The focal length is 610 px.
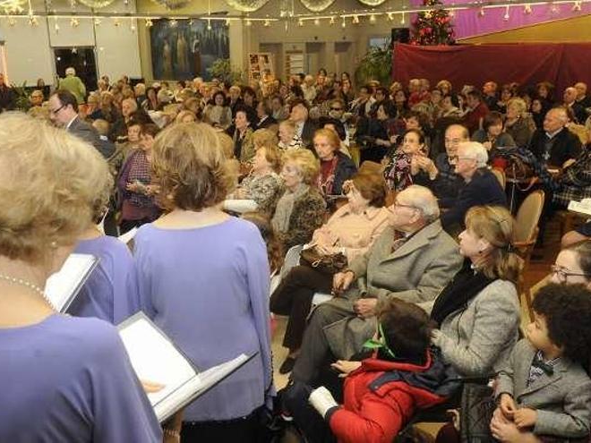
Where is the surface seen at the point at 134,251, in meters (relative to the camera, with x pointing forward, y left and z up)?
(2.00, 0.54, -0.10)

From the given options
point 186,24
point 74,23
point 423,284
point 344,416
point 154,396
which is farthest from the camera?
point 186,24

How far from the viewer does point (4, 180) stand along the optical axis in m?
0.98

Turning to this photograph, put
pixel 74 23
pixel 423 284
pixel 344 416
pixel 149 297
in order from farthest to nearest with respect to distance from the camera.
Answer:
pixel 74 23
pixel 423 284
pixel 344 416
pixel 149 297

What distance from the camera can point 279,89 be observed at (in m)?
11.8

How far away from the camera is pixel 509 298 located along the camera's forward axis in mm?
2724

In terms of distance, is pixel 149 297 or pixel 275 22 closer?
pixel 149 297

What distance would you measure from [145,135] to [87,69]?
1166 cm

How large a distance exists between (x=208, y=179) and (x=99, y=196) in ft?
2.71

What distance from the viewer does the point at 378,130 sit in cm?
885

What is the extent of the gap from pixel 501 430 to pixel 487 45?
11.9 metres

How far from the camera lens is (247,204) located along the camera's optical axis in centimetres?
484

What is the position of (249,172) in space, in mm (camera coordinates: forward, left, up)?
(5784, 444, 472)

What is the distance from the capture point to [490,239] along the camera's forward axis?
9.41ft

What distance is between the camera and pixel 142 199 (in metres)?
5.31

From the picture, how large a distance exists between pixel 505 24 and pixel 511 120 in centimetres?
687

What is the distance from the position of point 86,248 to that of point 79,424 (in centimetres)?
96

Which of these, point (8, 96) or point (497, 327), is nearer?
point (497, 327)

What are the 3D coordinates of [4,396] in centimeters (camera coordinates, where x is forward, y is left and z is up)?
(96, 47, -28)

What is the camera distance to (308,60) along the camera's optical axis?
58.7 ft

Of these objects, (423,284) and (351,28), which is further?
(351,28)

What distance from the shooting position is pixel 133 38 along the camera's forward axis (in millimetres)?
16955

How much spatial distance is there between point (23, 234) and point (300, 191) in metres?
3.62
